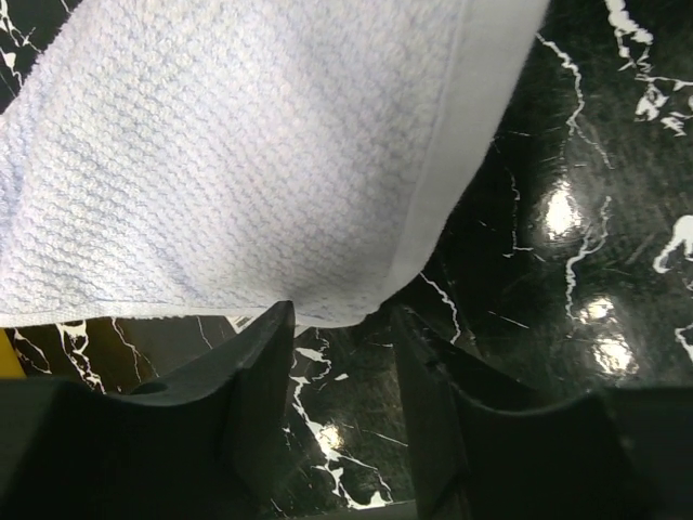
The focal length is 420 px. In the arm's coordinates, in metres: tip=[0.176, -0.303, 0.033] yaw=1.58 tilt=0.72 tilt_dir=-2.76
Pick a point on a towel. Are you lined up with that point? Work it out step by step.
Towel: at (227, 157)
Where the gripper would land if it went straight down: (350, 311)
Error right in the picture ≈ -0.030 m
Error up in the picture ≈ 0.054 m
Picture right, in the arm's axes = (cos(yaw), sin(yaw)) = (cos(1.58), sin(1.58)) = (-0.009, 1.000)
Picture up, in the arm's axes = (-sin(yaw), cos(yaw)) = (-1.000, -0.009)
Move = error right × picture right + error up × picture up = -0.030 × (-0.009, 1.000) + 0.054 × (-1.000, -0.009) = (-0.054, -0.030) m
Target = tip + move = (0.176, -0.303) + (-0.054, -0.030) = (0.122, -0.333) m
Length of the move = √((-0.054)² + (-0.030)²) = 0.062 m
Lined up (within 0.02 m)? 0.062 ≥ 0.02, so no
